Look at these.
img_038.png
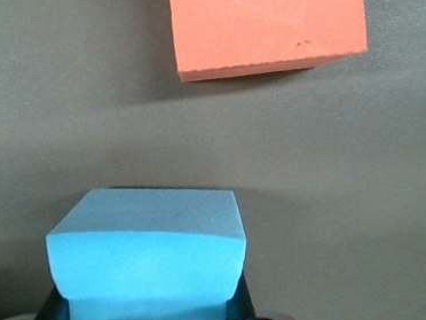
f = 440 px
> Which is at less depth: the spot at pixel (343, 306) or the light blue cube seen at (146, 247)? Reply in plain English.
Checking the spot at pixel (343, 306) against the light blue cube seen at (146, 247), the one with less depth is the light blue cube seen at (146, 247).
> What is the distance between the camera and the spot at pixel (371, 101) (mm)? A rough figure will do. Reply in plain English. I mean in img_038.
Seen from the camera, the spot at pixel (371, 101) lies at a depth of 198 millimetres.
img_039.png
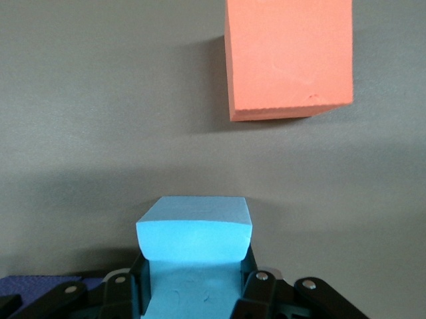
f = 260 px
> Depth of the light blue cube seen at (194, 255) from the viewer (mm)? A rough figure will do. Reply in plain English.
Measured from the camera, the light blue cube seen at (194, 255) is 134 millimetres away.
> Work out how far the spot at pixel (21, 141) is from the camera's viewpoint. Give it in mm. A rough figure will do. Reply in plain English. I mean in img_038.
The range from the camera to the spot at pixel (21, 141) is 192 millimetres.
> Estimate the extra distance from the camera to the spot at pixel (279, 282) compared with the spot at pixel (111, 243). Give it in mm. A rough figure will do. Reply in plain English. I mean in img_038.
Seen from the camera, the spot at pixel (279, 282) lies further off than the spot at pixel (111, 243) by about 74 millimetres.
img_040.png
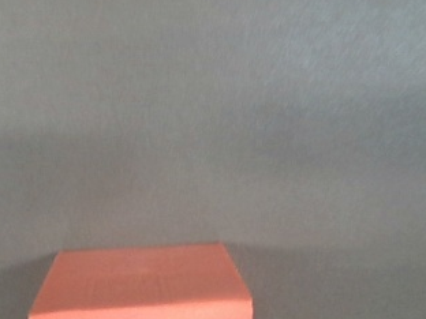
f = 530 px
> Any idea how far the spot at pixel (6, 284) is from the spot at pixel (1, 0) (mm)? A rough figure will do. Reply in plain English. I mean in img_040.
Taking depth into account, the spot at pixel (6, 284) and the spot at pixel (1, 0) are 106 millimetres apart.
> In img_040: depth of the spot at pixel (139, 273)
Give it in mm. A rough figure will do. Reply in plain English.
Seen from the camera, the spot at pixel (139, 273) lies at a depth of 171 millimetres.
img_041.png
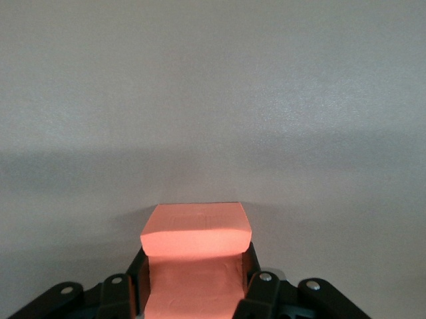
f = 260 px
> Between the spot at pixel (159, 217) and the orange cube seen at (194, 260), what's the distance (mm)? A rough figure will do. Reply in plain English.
Straight-line distance, the spot at pixel (159, 217) to the orange cube seen at (194, 260): 37 millimetres.
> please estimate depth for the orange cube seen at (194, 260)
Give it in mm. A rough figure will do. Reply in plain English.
In this image, the depth of the orange cube seen at (194, 260) is roughly 136 millimetres.
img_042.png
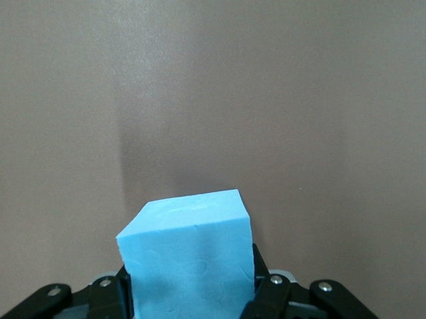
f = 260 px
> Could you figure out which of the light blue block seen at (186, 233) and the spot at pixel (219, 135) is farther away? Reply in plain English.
In this photo, of the light blue block seen at (186, 233) and the spot at pixel (219, 135), the more distant one is the spot at pixel (219, 135).
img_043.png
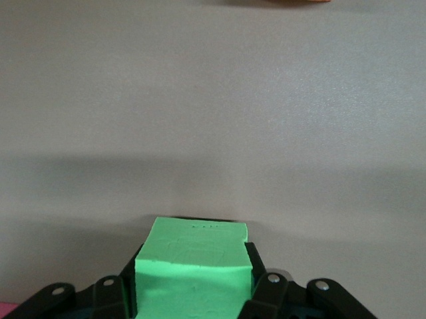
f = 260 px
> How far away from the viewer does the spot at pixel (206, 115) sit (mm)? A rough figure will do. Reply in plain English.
The spot at pixel (206, 115) has a depth from the camera of 184 millimetres.
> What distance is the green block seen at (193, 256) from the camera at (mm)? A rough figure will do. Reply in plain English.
The image puts the green block seen at (193, 256) at a depth of 128 millimetres.
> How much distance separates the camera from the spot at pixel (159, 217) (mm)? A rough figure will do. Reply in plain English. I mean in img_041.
In camera coordinates, the spot at pixel (159, 217) has a depth of 159 millimetres.
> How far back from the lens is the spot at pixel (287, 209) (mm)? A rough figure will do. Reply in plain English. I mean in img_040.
The spot at pixel (287, 209) lies at roughly 209 millimetres from the camera.
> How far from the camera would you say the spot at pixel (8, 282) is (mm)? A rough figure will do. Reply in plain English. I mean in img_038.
From where the picture was taken, the spot at pixel (8, 282) is about 200 millimetres away.
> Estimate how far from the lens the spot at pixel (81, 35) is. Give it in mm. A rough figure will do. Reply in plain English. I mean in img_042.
The distance between the lens and the spot at pixel (81, 35) is 160 millimetres.
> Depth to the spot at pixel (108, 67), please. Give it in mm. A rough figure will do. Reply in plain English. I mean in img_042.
Looking through the camera, the spot at pixel (108, 67) is about 163 millimetres away.
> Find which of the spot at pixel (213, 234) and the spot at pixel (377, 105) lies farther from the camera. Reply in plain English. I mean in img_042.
Out of the spot at pixel (213, 234) and the spot at pixel (377, 105), the one further from the camera is the spot at pixel (377, 105).
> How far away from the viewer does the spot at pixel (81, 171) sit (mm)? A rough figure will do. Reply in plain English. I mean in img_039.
The estimated depth of the spot at pixel (81, 171) from the camera is 191 millimetres.
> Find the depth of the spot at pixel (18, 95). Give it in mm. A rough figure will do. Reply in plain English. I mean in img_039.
The image puts the spot at pixel (18, 95) at a depth of 189 millimetres.
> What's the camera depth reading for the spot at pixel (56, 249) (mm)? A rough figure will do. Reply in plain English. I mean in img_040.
The distance from the camera to the spot at pixel (56, 249) is 197 millimetres.
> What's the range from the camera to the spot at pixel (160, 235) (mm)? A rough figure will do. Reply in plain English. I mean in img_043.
The camera is separated from the spot at pixel (160, 235) by 150 millimetres.
